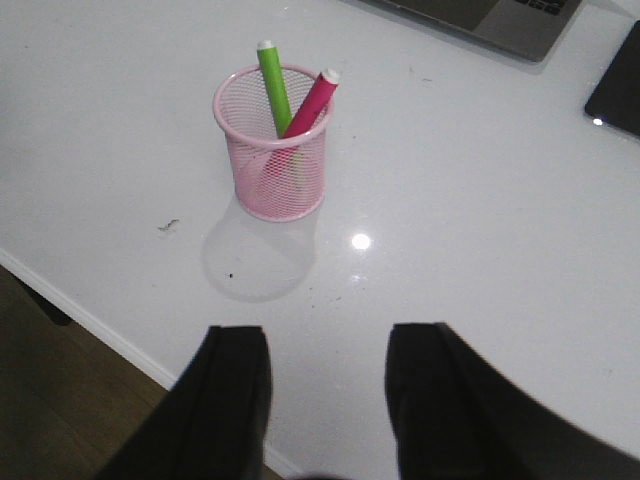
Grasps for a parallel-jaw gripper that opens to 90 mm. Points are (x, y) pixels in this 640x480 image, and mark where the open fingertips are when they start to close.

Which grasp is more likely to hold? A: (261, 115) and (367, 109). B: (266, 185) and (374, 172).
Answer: A

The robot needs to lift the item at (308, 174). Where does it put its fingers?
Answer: [[225, 147], [289, 75]]

